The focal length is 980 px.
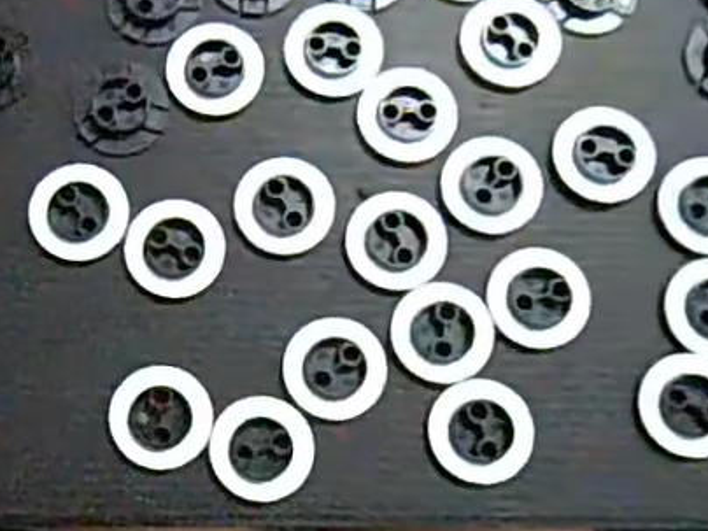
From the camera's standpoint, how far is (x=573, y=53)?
31.4cm

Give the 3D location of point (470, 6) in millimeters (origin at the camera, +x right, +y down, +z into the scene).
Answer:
(31, -76, 311)

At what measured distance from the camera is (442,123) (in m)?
0.301

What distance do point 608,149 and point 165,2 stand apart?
0.136m

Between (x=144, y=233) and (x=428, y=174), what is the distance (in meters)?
0.084

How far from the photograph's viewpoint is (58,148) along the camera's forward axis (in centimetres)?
28.0

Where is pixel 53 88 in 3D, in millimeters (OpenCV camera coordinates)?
(-90, -53, 284)

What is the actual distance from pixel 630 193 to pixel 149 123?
139 millimetres

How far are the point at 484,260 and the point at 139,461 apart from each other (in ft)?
0.374

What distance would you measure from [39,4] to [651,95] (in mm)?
182

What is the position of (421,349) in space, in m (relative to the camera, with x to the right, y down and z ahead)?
(0.017, 0.024, 0.285)

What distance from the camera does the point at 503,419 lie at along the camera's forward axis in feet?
0.933

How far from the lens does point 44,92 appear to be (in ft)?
0.929

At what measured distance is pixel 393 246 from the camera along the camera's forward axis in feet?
0.952

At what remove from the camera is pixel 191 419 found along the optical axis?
0.270 meters

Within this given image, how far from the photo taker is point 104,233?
27.7cm

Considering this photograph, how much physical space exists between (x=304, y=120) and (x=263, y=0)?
0.039 meters

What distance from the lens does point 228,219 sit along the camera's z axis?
0.283 meters
